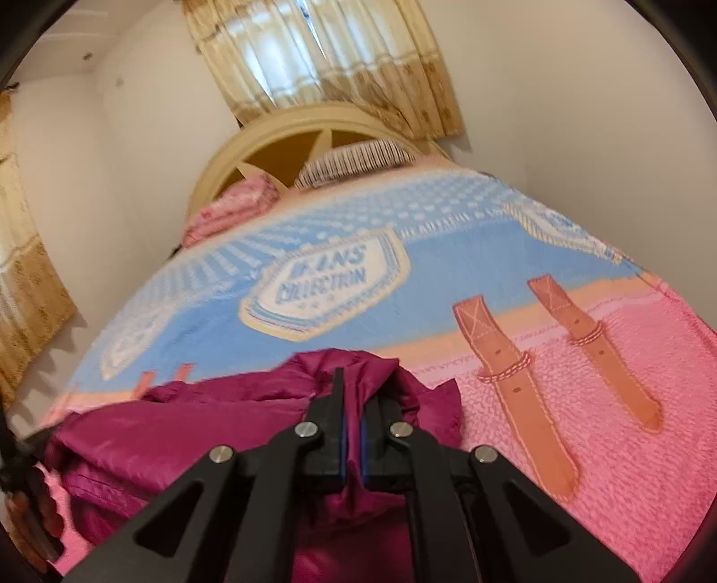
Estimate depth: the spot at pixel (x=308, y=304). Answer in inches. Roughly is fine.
17 inches.
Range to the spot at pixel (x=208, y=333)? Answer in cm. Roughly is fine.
I'd estimate 46 centimetres.
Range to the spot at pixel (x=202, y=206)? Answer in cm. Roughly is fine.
It's roughly 163 centimetres from the lens.
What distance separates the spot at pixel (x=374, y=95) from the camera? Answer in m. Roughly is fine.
Around 1.26 metres.
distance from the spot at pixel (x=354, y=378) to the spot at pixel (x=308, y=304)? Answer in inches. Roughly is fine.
It's about 13 inches.
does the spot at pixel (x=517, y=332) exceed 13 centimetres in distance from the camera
Yes.
